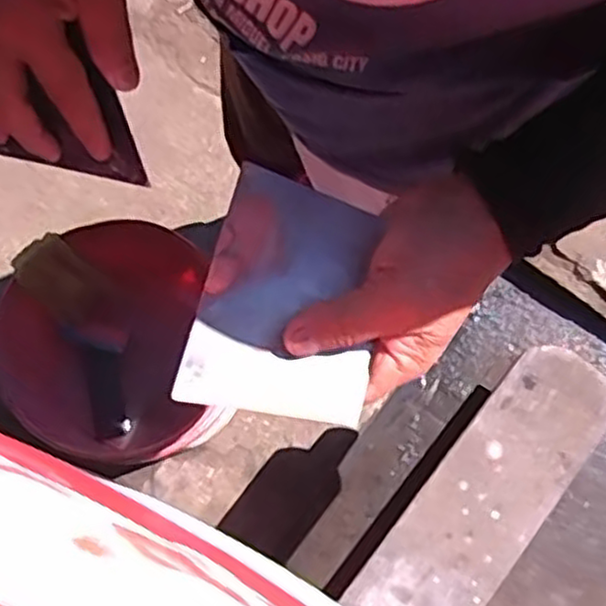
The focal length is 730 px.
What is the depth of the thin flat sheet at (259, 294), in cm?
35.8
